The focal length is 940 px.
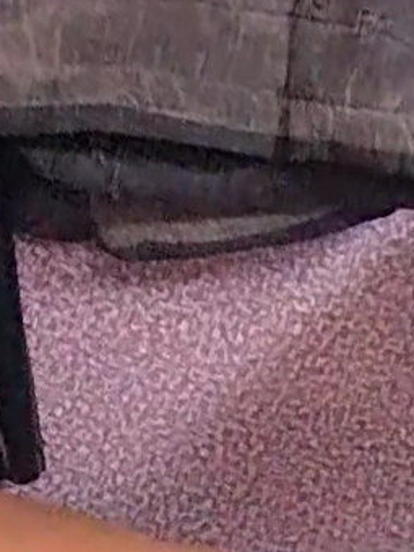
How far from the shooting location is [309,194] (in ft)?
1.373

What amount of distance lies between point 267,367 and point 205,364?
35mm

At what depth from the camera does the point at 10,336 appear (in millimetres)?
485

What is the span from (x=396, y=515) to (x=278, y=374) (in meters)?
0.121

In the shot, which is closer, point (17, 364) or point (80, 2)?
point (80, 2)

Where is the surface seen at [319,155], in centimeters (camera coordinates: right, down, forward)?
(4.7, -5.1, 39.8)

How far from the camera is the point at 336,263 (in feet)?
1.688

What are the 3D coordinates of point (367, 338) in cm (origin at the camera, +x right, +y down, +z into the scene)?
(9.1, 3.5, 52.8)

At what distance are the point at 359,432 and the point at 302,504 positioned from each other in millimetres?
54

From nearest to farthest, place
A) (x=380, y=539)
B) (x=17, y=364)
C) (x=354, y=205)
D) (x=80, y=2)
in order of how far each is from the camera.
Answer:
(x=80, y=2) → (x=354, y=205) → (x=17, y=364) → (x=380, y=539)

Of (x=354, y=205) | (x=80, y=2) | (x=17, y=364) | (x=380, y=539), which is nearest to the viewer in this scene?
(x=80, y=2)

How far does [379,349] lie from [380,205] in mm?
139

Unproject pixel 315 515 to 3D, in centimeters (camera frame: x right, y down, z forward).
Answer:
(6.4, 14.1, 54.9)

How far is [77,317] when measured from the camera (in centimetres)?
50.7

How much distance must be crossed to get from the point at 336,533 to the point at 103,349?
0.180 metres

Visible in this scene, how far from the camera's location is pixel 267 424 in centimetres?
53.2

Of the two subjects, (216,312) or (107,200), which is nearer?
(107,200)

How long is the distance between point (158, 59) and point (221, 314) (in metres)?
0.174

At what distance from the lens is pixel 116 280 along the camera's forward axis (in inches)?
19.80

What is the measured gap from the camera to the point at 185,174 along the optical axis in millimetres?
401

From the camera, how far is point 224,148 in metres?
0.394

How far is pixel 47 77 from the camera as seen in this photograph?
0.367m

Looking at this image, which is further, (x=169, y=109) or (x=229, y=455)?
(x=229, y=455)
